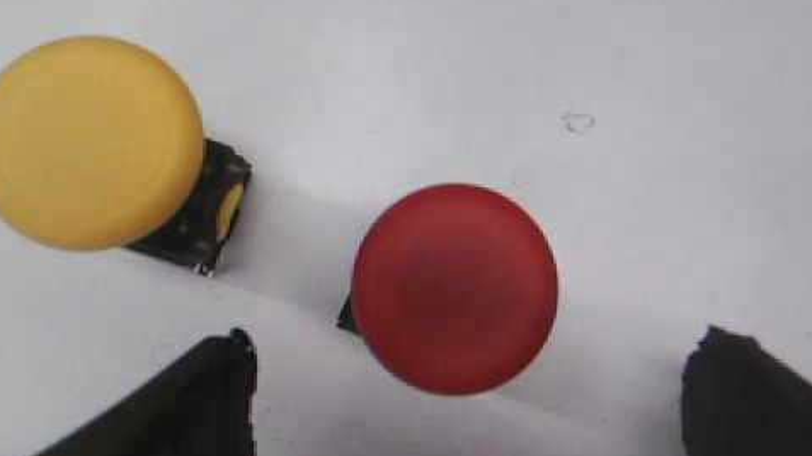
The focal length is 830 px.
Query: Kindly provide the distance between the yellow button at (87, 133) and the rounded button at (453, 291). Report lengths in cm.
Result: 7.0
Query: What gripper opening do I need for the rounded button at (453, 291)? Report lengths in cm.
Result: 3.8
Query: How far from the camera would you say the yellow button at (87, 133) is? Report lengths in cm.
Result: 14.6
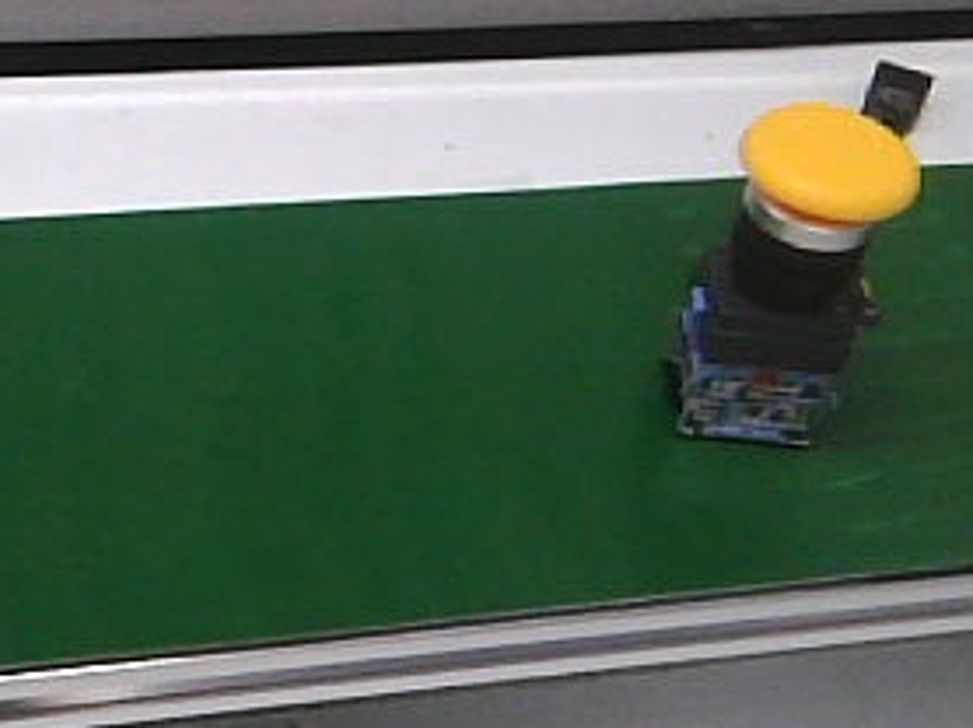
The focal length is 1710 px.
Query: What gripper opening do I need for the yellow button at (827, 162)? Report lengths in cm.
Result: 3.7
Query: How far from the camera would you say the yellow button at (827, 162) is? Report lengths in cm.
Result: 36.9
